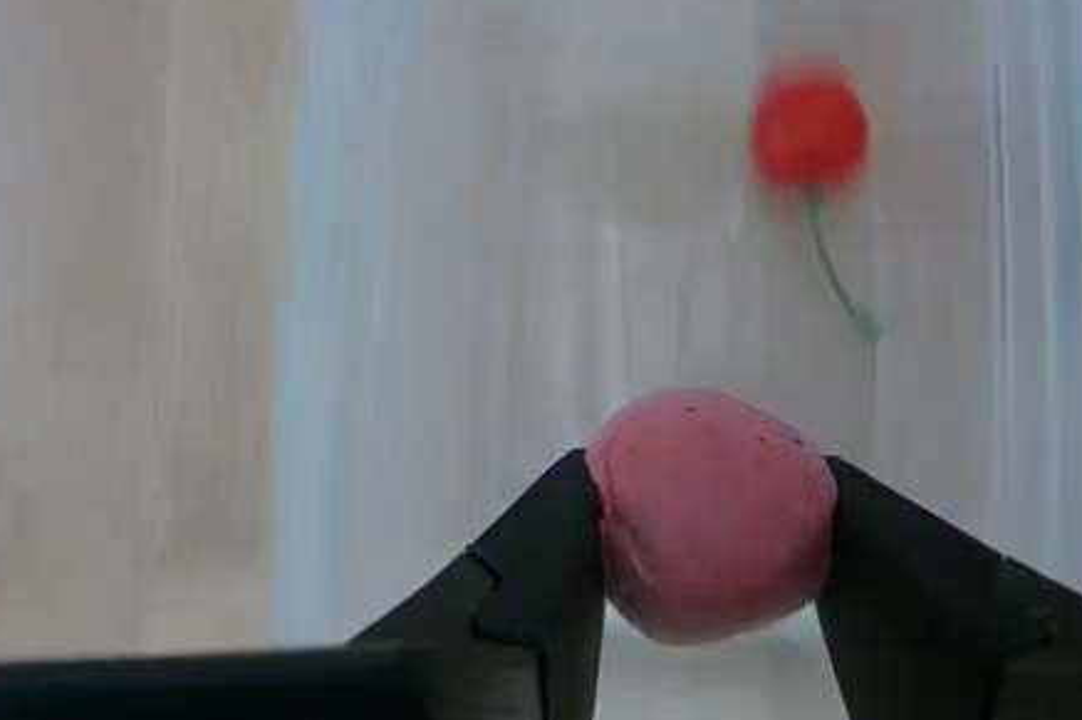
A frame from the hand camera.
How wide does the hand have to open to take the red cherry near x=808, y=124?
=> 0.022 m
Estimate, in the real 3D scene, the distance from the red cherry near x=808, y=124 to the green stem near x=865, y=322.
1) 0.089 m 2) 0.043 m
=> 2) 0.043 m
